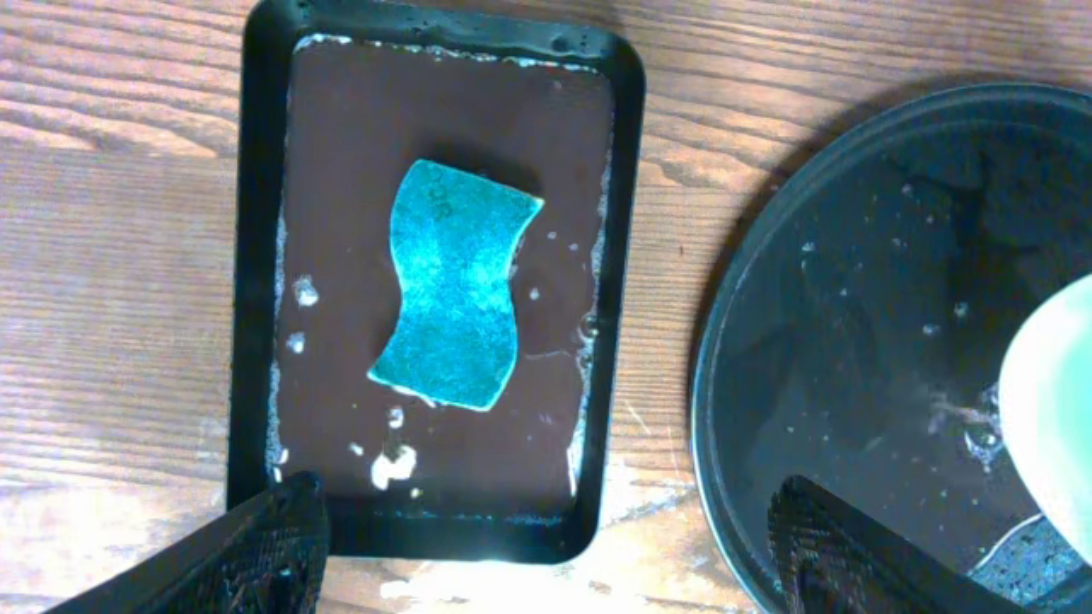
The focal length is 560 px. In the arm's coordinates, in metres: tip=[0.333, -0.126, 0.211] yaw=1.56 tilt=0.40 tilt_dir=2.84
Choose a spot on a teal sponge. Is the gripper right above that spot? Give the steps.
Teal sponge: pixel (454, 280)
Where the gripper would land: (503, 340)
Offset right in the picture ≈ -0.025 m
Offset up in the picture ≈ 0.033 m
Picture right, in the arm's axes = (cos(yaw), sin(yaw)) = (cos(1.56), sin(1.56)) = (0.011, 1.000)
Picture up, in the arm's axes = (-sin(yaw), cos(yaw)) = (-1.000, 0.011)
Move = offset right × picture right + offset up × picture up = -0.025 × (0.011, 1.000) + 0.033 × (-1.000, 0.011) = (-0.033, -0.025) m
Goal = tip + move = (0.333, -0.126) + (-0.033, -0.025) = (0.300, -0.151) m
Distance to move = √((-0.033)² + (-0.025)²) = 0.041 m
Lined up (within 0.02 m)? 0.041 ≥ 0.02, so no
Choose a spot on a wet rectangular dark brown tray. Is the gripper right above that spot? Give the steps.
Wet rectangular dark brown tray: pixel (273, 205)
Where the gripper would land: (503, 340)
Offset right in the picture ≈ -0.119 m
Offset up in the picture ≈ 0.070 m
Picture right, in the arm's axes = (cos(yaw), sin(yaw)) = (cos(1.56), sin(1.56)) = (0.011, 1.000)
Picture up, in the arm's axes = (-sin(yaw), cos(yaw)) = (-1.000, 0.011)
Move = offset right × picture right + offset up × picture up = -0.119 × (0.011, 1.000) + 0.070 × (-1.000, 0.011) = (-0.071, -0.118) m
Goal = tip + move = (0.333, -0.126) + (-0.071, -0.118) = (0.262, -0.244) m
Distance to move = √((-0.071)² + (-0.118)²) = 0.138 m
Lined up (within 0.02 m)? 0.138 ≥ 0.02, so no
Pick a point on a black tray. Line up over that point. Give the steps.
Black tray: pixel (853, 341)
Where the gripper would land: (503, 340)
Offset right in the picture ≈ 0.208 m
Offset up in the picture ≈ -0.002 m
Picture right, in the arm's axes = (cos(yaw), sin(yaw)) = (cos(1.56), sin(1.56)) = (0.011, 1.000)
Picture up, in the arm's axes = (-sin(yaw), cos(yaw)) = (-1.000, 0.011)
Move = offset right × picture right + offset up × picture up = 0.208 × (0.011, 1.000) + (-0.002) × (-1.000, 0.011) = (0.004, 0.208) m
Goal = tip + move = (0.333, -0.126) + (0.004, 0.208) = (0.337, 0.082) m
Distance to move = √(0.004² + 0.208²) = 0.208 m
Lined up to begin with (within 0.02 m)? 0.208 ≥ 0.02, so no
